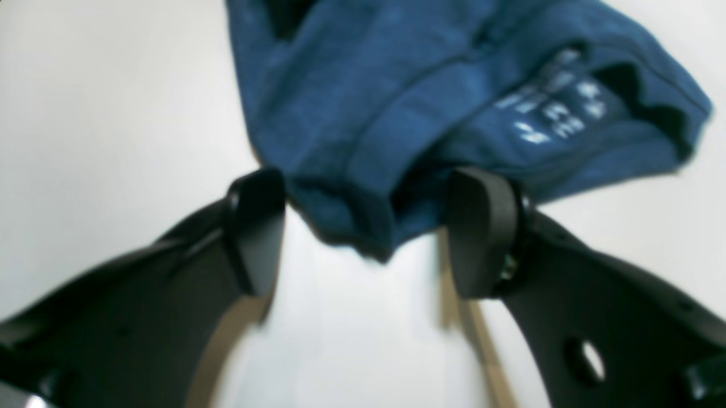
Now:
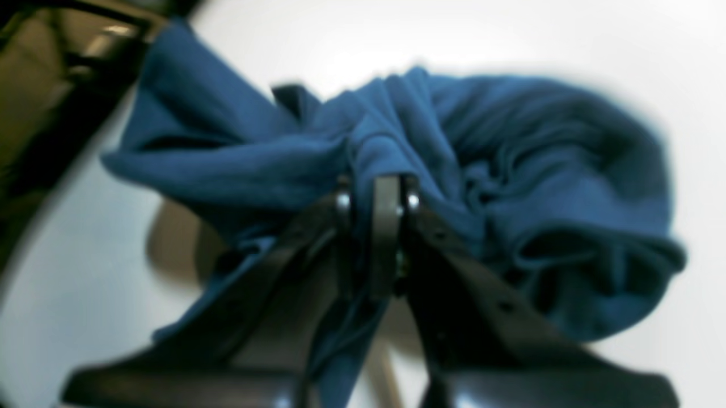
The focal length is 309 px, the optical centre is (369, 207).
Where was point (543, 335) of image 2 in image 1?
on the gripper
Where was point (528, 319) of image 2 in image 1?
on the gripper
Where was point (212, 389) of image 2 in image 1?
on the gripper
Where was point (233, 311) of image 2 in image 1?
on the gripper
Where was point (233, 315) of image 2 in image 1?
on the gripper
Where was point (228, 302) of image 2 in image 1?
on the gripper
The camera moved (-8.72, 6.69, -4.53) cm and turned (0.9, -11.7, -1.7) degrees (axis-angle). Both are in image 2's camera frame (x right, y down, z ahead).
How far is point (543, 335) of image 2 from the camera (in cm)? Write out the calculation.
Match in image 1: it moves with the camera, so can't triangulate
Depth by eye: about 5.6 cm
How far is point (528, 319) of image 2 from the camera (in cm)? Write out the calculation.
Match in image 1: it moves with the camera, so can't triangulate
Depth by eye: about 6.0 cm
